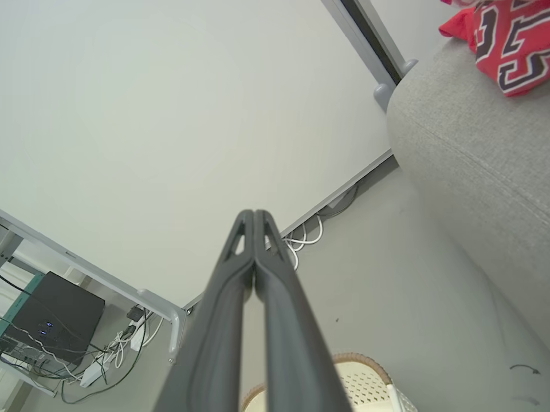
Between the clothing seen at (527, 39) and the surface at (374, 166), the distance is 609 mm.
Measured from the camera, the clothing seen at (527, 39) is 195 mm away.
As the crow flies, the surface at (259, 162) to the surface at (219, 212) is 194 mm.
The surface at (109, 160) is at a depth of 691 mm.
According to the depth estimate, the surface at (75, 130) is 642 mm from the camera.
